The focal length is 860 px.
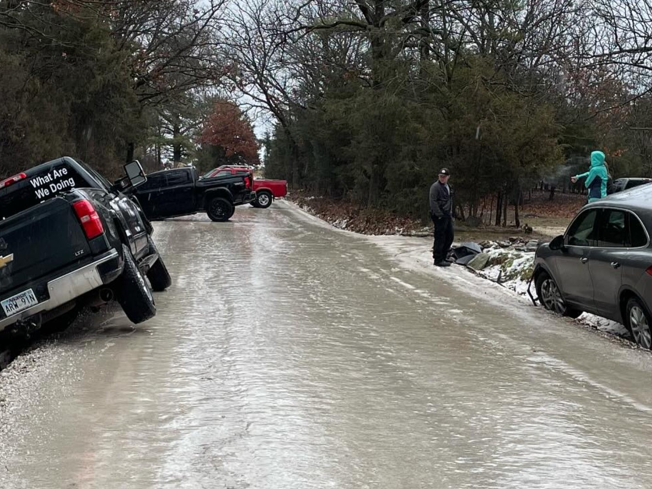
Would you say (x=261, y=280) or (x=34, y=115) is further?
(x=34, y=115)

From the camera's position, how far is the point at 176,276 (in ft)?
46.3

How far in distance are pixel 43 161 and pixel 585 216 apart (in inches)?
756

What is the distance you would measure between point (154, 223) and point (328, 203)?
53.9ft

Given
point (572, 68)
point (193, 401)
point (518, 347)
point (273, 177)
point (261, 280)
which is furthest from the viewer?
point (273, 177)

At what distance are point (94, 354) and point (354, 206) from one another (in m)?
28.2

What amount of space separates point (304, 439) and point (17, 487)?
5.80 feet

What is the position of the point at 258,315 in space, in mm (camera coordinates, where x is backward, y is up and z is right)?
(-10200, -851, -802)

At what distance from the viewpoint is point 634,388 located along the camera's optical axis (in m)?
7.01

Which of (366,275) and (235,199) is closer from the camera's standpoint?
(366,275)

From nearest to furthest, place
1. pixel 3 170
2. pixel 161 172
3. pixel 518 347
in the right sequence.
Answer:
pixel 518 347, pixel 3 170, pixel 161 172

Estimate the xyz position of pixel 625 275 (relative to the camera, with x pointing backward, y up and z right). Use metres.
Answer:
(-8.86, -0.33, 3.09)

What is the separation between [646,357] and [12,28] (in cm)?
2195

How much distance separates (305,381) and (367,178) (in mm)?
26763

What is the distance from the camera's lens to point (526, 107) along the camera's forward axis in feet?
73.7

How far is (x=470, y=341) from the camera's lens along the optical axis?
893 cm

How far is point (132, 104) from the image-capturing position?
33878mm

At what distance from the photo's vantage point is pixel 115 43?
108 ft

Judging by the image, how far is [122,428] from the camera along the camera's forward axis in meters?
5.77

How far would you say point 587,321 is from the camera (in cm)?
1085

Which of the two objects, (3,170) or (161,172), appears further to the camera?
(161,172)

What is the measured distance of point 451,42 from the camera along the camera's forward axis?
79.6 ft

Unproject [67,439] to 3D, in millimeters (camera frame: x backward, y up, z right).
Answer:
(-5541, -1267, -1678)
